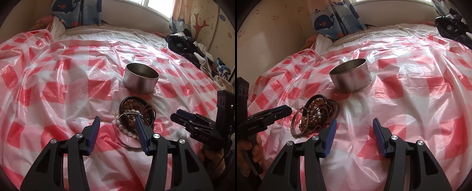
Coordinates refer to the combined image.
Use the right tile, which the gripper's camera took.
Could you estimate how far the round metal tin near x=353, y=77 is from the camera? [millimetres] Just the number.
182
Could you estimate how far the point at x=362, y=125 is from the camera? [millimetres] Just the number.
139
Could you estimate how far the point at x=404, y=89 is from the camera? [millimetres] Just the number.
148
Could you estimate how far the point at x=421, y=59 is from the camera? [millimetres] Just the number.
188
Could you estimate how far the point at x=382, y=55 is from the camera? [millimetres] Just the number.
284
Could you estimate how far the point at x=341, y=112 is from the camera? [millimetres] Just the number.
172
